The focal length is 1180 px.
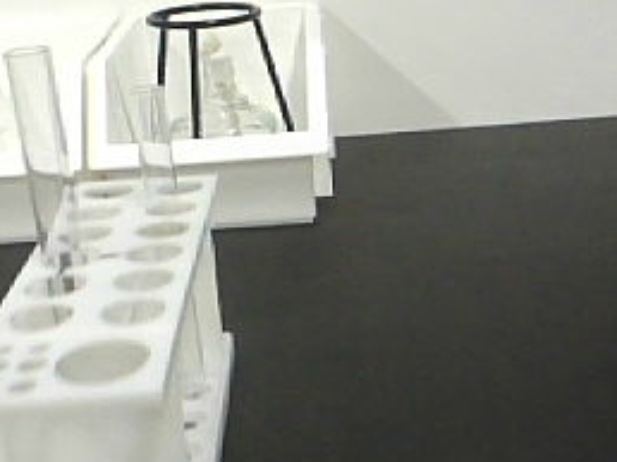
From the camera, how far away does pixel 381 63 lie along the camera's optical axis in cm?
96.7

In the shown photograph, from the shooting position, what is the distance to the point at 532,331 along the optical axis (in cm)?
61.1

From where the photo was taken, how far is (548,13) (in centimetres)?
95.5

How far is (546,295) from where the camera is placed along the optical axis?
0.65m

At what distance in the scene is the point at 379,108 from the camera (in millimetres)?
980

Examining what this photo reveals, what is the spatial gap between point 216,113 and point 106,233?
327 mm

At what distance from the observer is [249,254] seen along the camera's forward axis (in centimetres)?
74.1

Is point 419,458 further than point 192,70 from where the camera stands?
No

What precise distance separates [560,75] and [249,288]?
40.3 cm

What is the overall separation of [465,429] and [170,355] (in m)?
0.18

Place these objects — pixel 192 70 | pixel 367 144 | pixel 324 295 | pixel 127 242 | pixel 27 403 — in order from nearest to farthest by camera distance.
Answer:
pixel 27 403 → pixel 127 242 → pixel 324 295 → pixel 192 70 → pixel 367 144

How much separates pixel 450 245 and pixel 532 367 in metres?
0.17

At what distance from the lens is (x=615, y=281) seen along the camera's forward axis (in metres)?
0.67

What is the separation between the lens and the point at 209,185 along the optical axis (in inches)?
22.11

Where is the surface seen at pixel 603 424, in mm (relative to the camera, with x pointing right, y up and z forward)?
(129, -85, 519)

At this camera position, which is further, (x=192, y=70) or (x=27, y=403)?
(x=192, y=70)

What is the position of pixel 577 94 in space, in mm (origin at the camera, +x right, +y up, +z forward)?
(220, 112, 979)

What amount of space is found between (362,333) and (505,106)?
1.358 ft

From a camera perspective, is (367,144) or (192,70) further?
(367,144)

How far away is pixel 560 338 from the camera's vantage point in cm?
60.3

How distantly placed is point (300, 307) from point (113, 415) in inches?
10.81

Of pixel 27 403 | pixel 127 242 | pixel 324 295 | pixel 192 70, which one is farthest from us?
pixel 192 70

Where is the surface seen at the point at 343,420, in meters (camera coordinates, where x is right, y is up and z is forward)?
(0.016, -0.087, 0.539)
